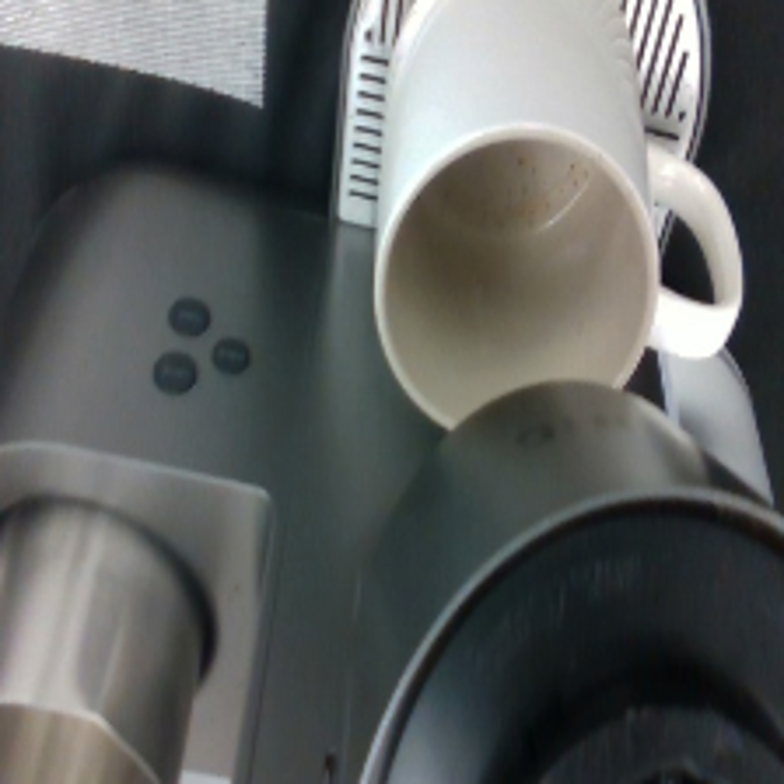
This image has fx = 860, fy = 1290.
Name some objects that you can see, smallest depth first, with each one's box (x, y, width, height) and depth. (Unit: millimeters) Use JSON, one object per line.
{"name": "white slotted tray", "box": [336, 0, 374, 228], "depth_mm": 340}
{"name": "white mug", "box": [374, 0, 368, 427], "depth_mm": 364}

